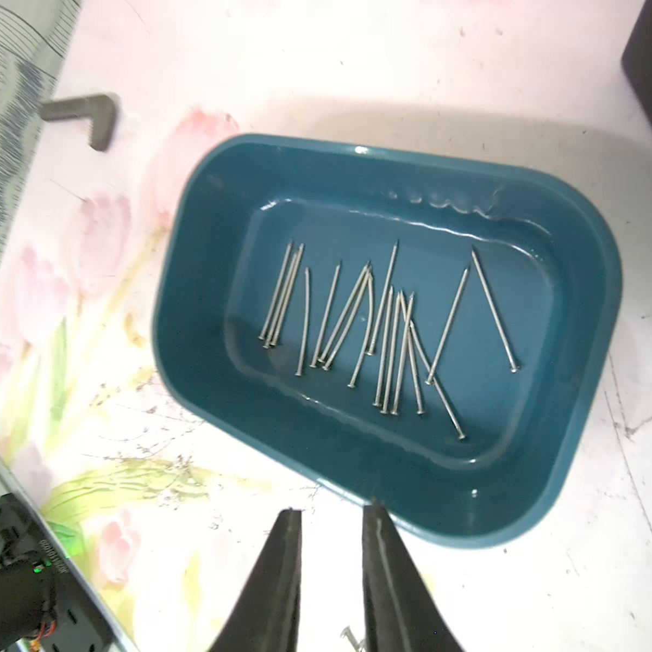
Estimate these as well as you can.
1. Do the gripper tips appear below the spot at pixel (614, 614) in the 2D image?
no
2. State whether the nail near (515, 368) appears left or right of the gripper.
right
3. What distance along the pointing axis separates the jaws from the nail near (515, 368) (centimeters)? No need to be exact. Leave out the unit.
12
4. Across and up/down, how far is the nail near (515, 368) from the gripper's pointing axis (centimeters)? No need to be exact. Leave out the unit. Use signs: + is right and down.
(11, 3)
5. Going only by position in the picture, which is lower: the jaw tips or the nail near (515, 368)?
the jaw tips
